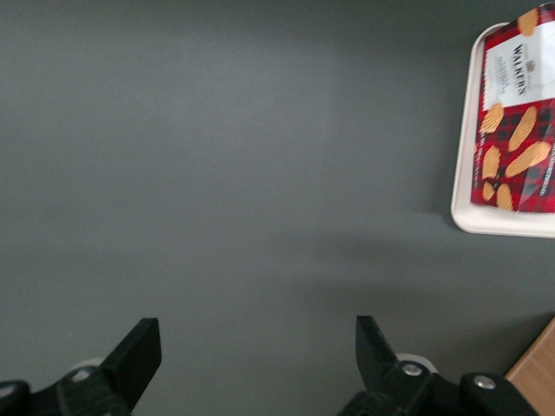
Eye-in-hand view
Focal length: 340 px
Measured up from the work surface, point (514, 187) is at 0.077 meters.
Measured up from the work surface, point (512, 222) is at 0.000 meters.
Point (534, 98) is 0.088 meters above the work surface.
